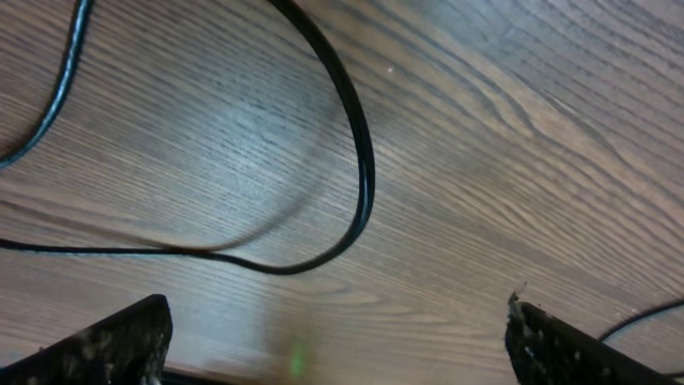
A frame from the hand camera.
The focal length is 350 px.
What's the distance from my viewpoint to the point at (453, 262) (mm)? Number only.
222
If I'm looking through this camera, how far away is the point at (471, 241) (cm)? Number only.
20.8
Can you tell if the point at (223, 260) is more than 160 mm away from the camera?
Yes.
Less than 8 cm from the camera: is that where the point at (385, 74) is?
No.
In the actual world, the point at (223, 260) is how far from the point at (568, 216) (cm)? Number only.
20.6
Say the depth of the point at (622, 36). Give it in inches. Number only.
5.2
